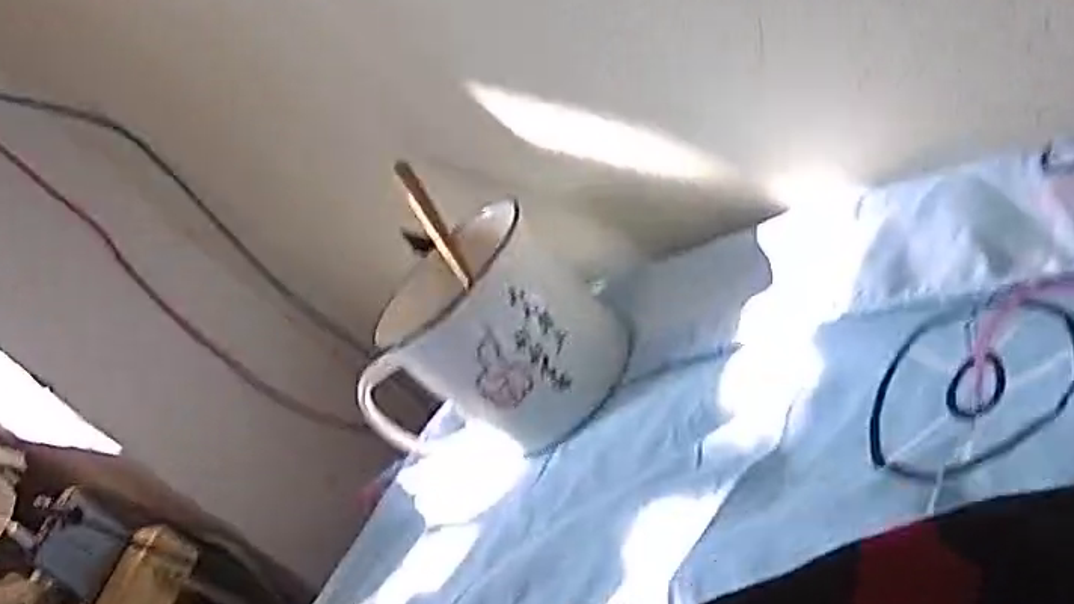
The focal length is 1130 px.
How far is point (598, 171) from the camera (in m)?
0.47
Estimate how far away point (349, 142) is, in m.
0.52
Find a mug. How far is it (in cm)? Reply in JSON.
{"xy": [521, 349], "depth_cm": 42.9}
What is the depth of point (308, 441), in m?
0.72
